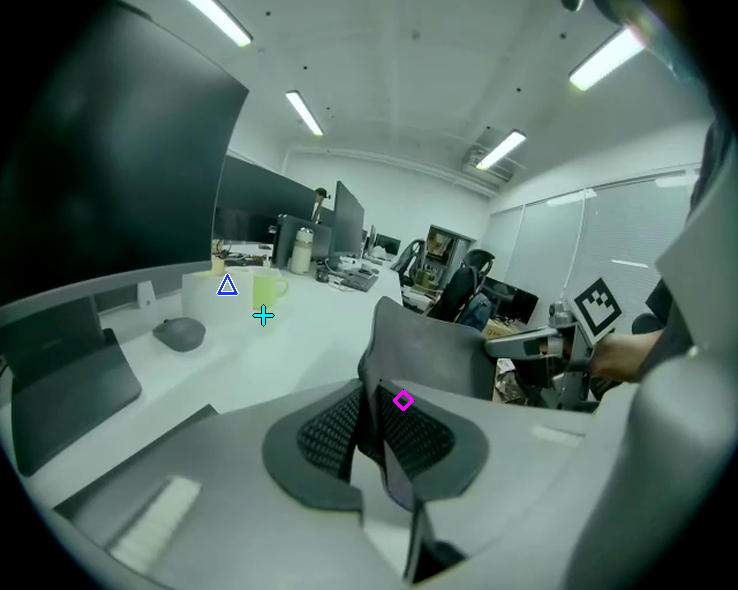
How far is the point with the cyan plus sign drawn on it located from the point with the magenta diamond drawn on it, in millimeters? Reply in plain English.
Around 385 mm, point to point.
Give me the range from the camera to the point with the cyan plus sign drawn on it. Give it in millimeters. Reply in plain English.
I'd say 364 mm.
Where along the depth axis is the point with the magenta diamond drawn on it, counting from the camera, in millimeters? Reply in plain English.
80 mm or so.
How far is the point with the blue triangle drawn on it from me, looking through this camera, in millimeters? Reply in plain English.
Its depth is about 272 mm.
